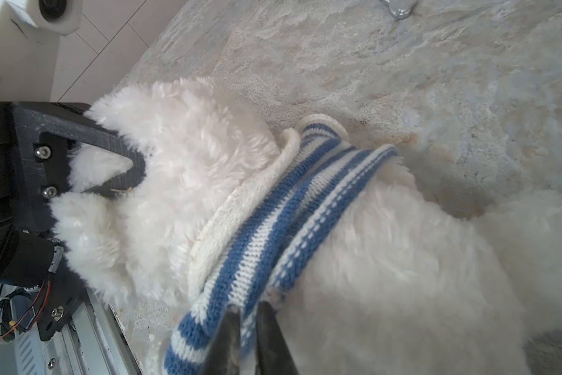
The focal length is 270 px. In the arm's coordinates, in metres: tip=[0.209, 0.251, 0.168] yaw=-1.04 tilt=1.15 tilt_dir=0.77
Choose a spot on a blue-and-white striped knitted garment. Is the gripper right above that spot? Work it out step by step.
Blue-and-white striped knitted garment: pixel (271, 249)
Spot straight below the gripper: (333, 347)
Gap right in the image ≈ 0.011 m (as if seen from straight overhead; perspective puts the point's pixel left of the landing spot)
Gap up in the image ≈ 0.024 m
Image right, in the arm's axes = (cos(yaw), sin(yaw)) = (cos(-1.04), sin(-1.04)) = (0.506, -0.862)
Image up, in the arm's axes = (-sin(yaw), cos(yaw)) = (0.862, 0.506)
Move = gap right × image right + gap up × image up = 0.011 × (0.506, -0.862) + 0.024 × (0.862, 0.506) = (0.026, 0.003) m
New position = tip + move = (0.209, 0.251) + (0.026, 0.003) = (0.235, 0.254) m
Distance to move = √(0.026² + 0.003²) = 0.026 m
Lined up (within 0.02 m)? 0.026 ≥ 0.02, so no
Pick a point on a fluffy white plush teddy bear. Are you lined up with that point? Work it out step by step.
Fluffy white plush teddy bear: pixel (422, 295)
Spot straight below the gripper: (333, 347)
Gap right in the image ≈ 0.060 m
Gap up in the image ≈ 0.009 m
Image right, in the arm's axes = (cos(yaw), sin(yaw)) = (cos(-1.04), sin(-1.04)) = (0.506, -0.862)
Image up, in the arm's axes = (-sin(yaw), cos(yaw)) = (0.862, 0.506)
Move = gap right × image right + gap up × image up = 0.060 × (0.506, -0.862) + 0.009 × (0.862, 0.506) = (0.038, -0.047) m
New position = tip + move = (0.209, 0.251) + (0.038, -0.047) = (0.247, 0.204) m
Distance to move = √(0.038² + (-0.047)²) = 0.060 m
Lined up (within 0.02 m)? 0.060 ≥ 0.02, so no
